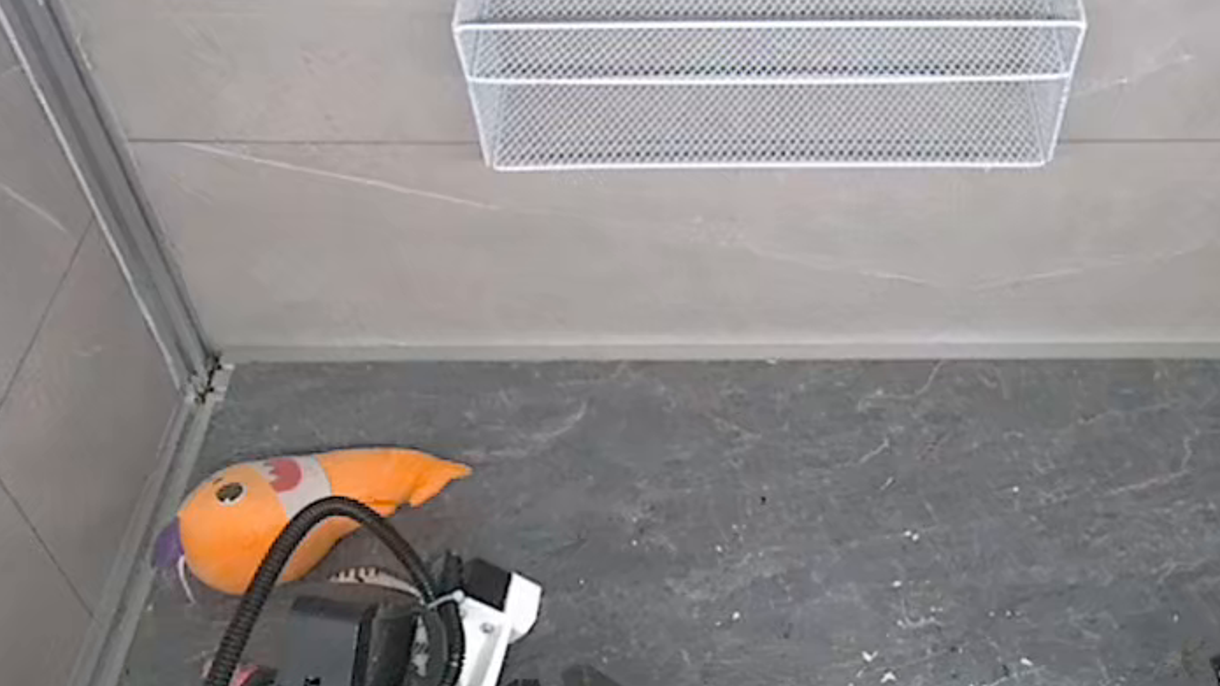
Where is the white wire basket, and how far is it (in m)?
(696, 76), 0.952 m
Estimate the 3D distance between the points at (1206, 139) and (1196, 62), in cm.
7.6
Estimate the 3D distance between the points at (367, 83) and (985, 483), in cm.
62.3
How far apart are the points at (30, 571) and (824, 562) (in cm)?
63.4
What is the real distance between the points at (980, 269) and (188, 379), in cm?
77.7
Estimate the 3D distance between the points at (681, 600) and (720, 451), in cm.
16.5
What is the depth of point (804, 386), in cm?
121.3
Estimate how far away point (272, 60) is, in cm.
102.4
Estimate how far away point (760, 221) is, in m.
1.15
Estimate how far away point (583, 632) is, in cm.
103.9
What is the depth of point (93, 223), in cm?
110.2
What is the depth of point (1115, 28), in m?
1.00
